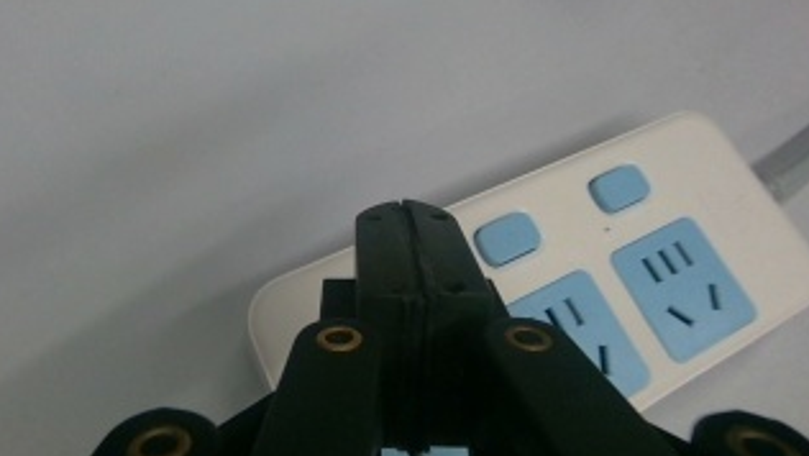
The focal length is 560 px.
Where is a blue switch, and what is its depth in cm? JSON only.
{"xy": [620, 185], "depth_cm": 16.5}
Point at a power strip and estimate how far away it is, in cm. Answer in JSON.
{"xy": [638, 247], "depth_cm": 15.9}
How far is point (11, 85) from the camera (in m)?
0.18
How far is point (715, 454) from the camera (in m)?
0.06
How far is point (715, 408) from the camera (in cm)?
17.4
